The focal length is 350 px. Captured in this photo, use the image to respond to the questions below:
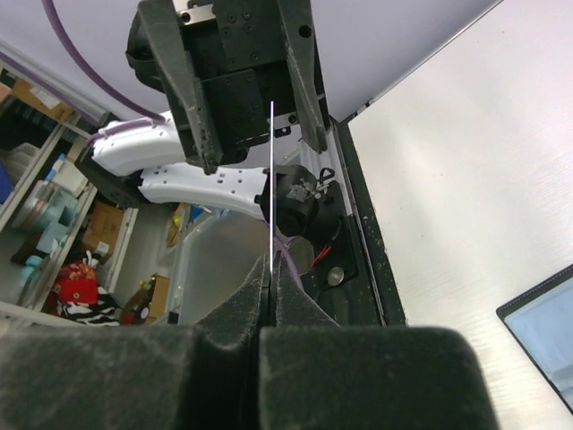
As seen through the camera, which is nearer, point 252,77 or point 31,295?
point 252,77

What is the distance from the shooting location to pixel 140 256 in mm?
2472

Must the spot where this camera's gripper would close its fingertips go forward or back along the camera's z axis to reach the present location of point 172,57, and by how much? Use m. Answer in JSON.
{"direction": "forward", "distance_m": 0.043}

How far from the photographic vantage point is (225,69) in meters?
0.215

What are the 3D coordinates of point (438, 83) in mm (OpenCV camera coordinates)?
(239, -213, 559)

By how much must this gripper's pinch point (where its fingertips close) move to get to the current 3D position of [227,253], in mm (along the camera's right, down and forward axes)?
(-133, 64, 651)

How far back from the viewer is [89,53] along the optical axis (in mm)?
650

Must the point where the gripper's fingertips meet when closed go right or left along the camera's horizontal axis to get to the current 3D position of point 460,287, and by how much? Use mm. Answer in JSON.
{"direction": "right", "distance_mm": 196}

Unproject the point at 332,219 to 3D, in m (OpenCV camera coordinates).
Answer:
(0.068, 0.005, 0.550)

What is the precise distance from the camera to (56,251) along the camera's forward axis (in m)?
1.966

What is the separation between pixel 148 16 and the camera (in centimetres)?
19.6

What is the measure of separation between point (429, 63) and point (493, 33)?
0.103 meters

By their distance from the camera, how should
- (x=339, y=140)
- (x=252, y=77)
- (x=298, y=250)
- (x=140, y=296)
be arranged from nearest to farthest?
(x=252, y=77)
(x=298, y=250)
(x=339, y=140)
(x=140, y=296)

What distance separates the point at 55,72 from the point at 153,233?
6.944ft

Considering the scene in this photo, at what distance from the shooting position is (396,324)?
424 millimetres

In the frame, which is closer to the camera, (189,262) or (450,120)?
(450,120)

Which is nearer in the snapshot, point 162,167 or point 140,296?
point 162,167

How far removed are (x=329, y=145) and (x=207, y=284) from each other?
41.3 centimetres

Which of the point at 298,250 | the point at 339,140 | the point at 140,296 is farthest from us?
the point at 140,296

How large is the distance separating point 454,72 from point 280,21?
17.54 inches

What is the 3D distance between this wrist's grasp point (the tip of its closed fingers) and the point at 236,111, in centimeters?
11.8

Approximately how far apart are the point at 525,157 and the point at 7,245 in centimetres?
251.8

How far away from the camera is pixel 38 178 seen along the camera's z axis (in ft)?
7.188

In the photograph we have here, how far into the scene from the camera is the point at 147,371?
0.031 meters

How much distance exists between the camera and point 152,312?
6.577 feet

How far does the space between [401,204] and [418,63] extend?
30.3cm

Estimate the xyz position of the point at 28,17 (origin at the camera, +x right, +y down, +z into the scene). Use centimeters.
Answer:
(-45.6, -34.9, 60.9)
